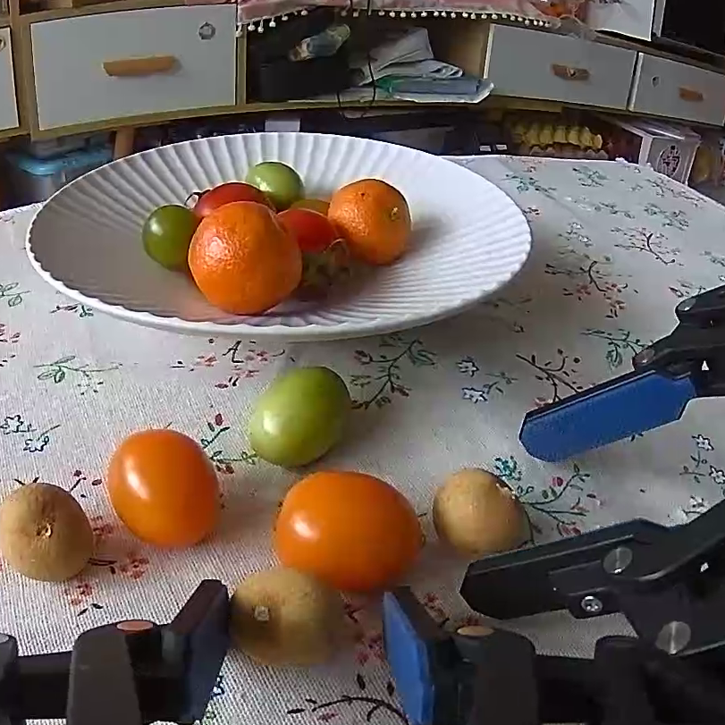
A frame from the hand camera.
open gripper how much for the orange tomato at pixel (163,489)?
It's about 0.030 m across.

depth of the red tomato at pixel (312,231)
Approximately 0.251 m.

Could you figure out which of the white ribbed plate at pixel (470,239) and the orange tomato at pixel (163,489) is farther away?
Looks like the white ribbed plate.

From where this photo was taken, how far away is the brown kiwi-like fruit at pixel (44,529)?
0.160 m, roughly.

